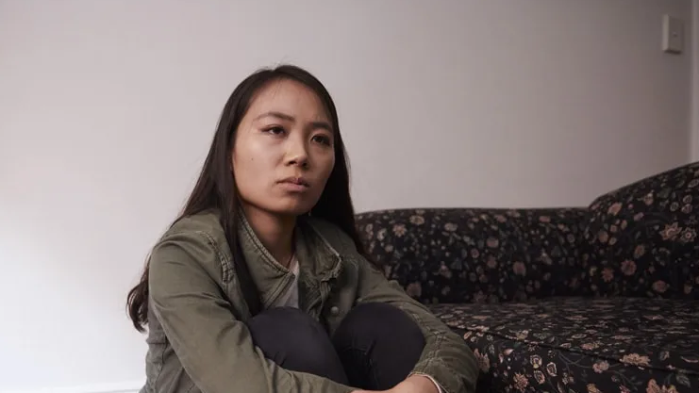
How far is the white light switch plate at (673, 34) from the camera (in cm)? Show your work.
Opposite edges: (672, 16), (671, 53)
Real size ≈ 12.4 cm
Apparent size = sqrt((672 - 671)^2 + (53 - 16)^2) = 37 px
Focal length ≈ 590 px
Depth = focal length * real size / apparent size = 590 * 12.4 / 37 = 197.7 cm
